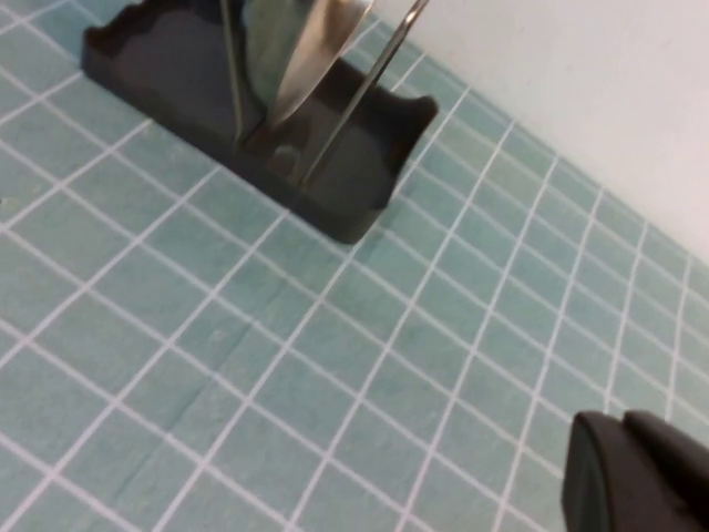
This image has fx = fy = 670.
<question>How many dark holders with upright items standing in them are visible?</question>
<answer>One holder</answer>
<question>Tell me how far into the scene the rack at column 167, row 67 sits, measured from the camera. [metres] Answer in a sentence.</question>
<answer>The rack at column 167, row 67 has a depth from the camera of 0.433 metres.</answer>
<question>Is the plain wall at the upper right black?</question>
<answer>No, the wall is white.</answer>
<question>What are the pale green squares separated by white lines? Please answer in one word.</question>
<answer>Tiles</answer>
